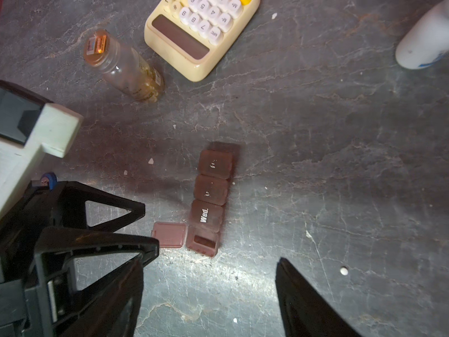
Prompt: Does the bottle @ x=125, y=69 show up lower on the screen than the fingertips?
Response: no

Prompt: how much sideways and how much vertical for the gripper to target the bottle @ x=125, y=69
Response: 92 millimetres to the left, 80 millimetres up

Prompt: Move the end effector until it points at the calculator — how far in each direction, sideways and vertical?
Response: 16 millimetres to the left, 123 millimetres up

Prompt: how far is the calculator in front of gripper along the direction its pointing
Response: 240 millimetres

